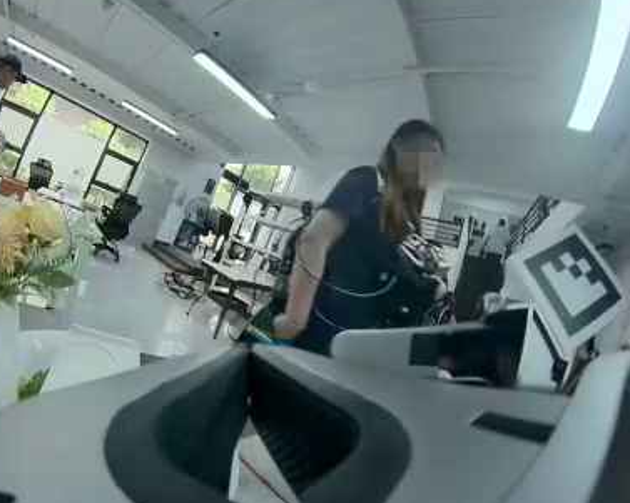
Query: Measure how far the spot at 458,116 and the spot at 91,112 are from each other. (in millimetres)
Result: approximately 5703 millimetres
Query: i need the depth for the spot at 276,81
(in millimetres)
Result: approximately 2502 millimetres
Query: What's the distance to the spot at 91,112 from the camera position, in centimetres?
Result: approximately 295.4 centimetres
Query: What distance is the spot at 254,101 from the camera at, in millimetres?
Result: approximately 2398 millimetres
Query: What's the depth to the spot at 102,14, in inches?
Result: approximately 54.1 inches
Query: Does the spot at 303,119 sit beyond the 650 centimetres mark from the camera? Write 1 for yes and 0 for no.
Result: 0
